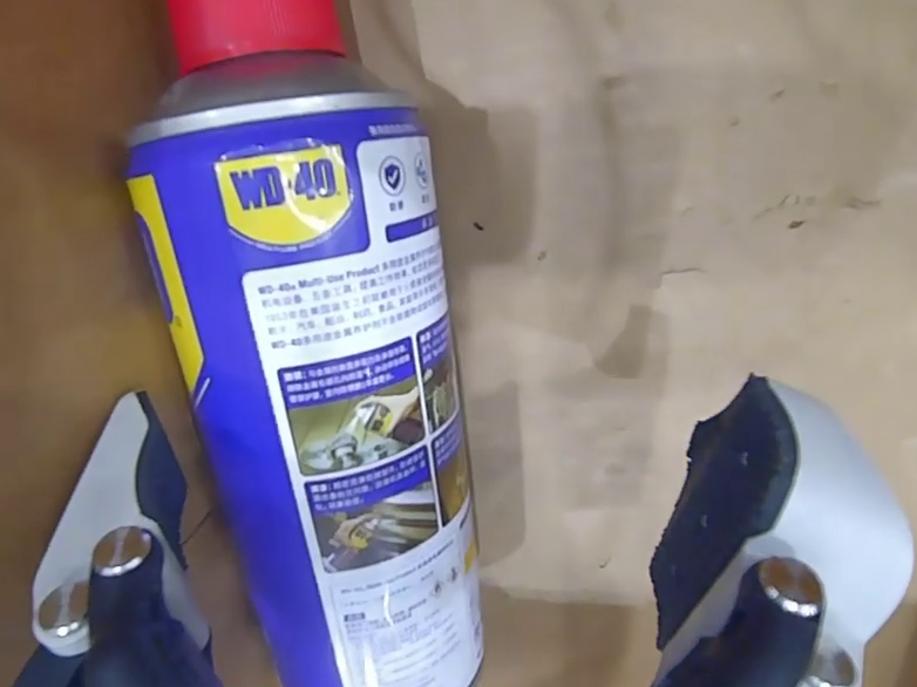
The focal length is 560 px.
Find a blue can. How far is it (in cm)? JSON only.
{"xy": [308, 360], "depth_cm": 10.5}
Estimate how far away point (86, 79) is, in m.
0.11
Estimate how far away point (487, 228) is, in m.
0.15
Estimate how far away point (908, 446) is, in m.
0.15
